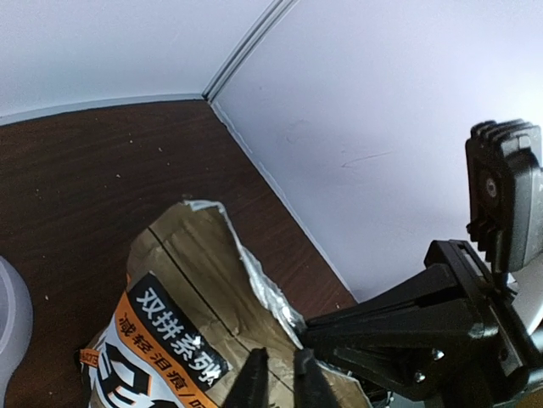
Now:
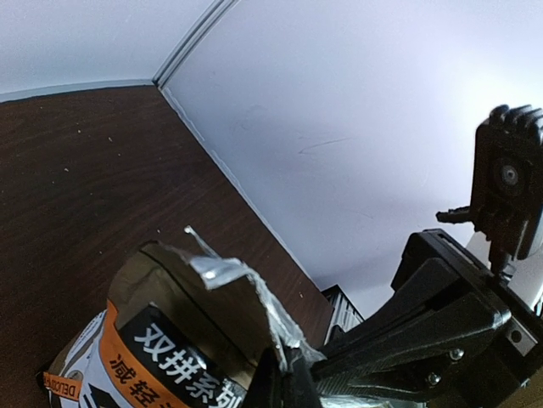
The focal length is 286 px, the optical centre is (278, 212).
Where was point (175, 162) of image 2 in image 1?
[221, 173]
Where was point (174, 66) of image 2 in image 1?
[223, 81]
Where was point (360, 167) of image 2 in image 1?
[401, 181]
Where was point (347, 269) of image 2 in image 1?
[386, 283]
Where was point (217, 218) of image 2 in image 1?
[259, 227]
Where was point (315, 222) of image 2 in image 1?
[356, 235]
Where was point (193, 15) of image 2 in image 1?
[238, 33]
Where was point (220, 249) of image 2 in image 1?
[259, 257]
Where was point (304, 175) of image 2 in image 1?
[346, 189]
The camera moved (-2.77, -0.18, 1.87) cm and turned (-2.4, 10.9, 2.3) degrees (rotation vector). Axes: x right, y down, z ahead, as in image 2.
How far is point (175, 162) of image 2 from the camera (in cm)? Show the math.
Same point in image 1: (221, 173)
Lens distortion: too large to triangulate
Depth ≈ 52.4 cm
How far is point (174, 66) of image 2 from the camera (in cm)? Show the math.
Same point in image 1: (223, 81)
Lens distortion: too large to triangulate
Depth ≈ 61.4 cm
